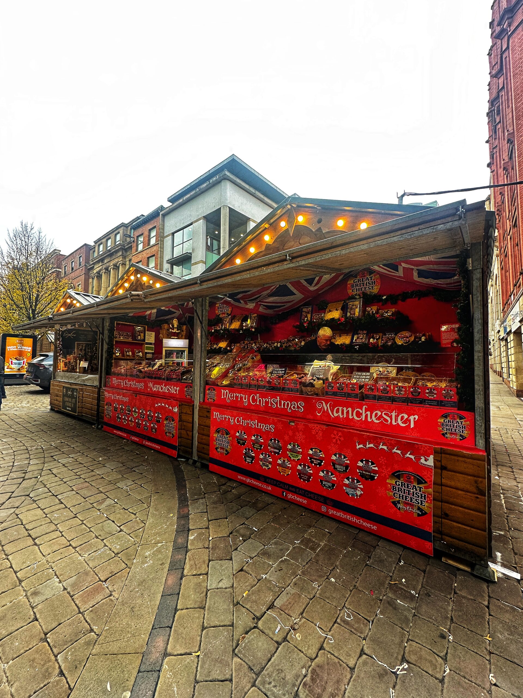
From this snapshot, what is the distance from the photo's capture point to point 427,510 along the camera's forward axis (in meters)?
2.63

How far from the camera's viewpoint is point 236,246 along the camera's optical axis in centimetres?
453

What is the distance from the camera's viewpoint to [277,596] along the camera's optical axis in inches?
83.4

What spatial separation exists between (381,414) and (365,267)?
1.79 metres

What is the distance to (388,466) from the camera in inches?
112

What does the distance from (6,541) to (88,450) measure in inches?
108

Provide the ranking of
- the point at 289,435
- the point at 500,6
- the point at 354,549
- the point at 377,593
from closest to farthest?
1. the point at 377,593
2. the point at 354,549
3. the point at 289,435
4. the point at 500,6

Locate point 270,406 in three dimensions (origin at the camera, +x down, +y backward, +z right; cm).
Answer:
(83, -392, 13)

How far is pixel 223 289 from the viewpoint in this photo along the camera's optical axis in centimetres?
444

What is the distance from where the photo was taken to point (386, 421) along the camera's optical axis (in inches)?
117

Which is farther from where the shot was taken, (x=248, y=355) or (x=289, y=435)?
(x=248, y=355)

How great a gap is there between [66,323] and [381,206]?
31.2 ft

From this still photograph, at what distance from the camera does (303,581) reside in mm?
2273

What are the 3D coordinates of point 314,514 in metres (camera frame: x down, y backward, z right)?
(1.99, -3.28, 0.64)

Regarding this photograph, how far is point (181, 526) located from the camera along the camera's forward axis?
9.86 ft

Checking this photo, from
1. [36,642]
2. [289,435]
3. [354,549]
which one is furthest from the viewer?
[289,435]

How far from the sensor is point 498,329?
23.3m

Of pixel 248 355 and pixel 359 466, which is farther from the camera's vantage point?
pixel 248 355

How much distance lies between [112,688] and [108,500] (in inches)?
89.6

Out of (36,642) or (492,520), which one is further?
(492,520)

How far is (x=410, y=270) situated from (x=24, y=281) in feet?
79.0

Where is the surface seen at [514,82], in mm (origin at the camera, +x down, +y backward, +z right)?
(-12769, -13086, 12142)

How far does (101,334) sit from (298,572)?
7.25 meters
